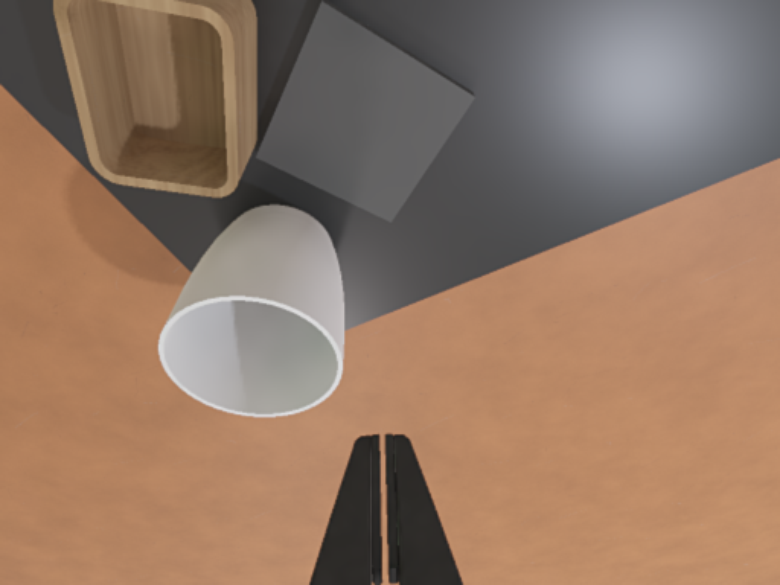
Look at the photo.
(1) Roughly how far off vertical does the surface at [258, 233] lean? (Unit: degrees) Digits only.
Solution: 7
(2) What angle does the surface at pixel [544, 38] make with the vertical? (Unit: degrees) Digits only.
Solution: 90
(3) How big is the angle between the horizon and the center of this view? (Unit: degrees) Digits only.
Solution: 49
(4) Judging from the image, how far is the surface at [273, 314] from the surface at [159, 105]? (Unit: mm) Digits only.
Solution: 133
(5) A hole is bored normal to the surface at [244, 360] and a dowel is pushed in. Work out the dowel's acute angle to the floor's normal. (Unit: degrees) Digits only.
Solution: 87
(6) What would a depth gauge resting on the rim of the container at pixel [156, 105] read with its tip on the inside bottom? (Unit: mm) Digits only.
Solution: 42
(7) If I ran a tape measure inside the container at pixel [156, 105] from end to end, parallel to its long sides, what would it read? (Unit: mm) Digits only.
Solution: 70
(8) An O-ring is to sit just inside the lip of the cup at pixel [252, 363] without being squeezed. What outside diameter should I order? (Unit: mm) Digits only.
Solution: 81
